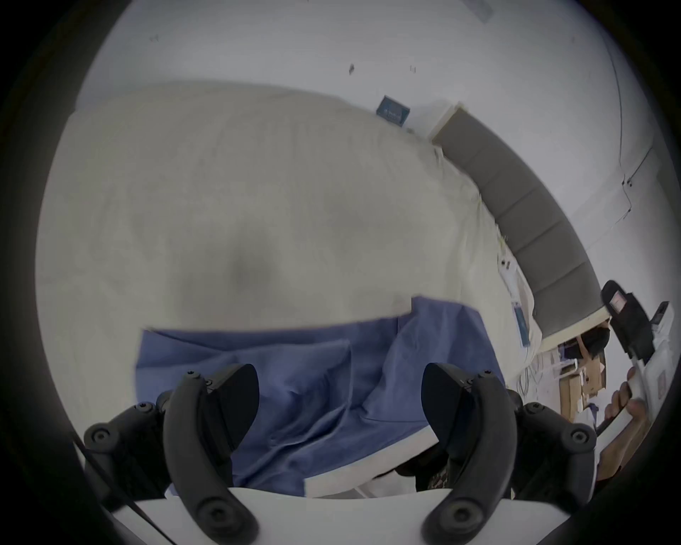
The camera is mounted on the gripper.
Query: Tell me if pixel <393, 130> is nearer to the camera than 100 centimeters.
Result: Yes.
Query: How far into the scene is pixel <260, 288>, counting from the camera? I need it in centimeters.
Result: 20.9
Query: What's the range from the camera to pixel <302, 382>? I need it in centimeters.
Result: 17.5
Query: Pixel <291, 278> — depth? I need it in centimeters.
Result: 23.0
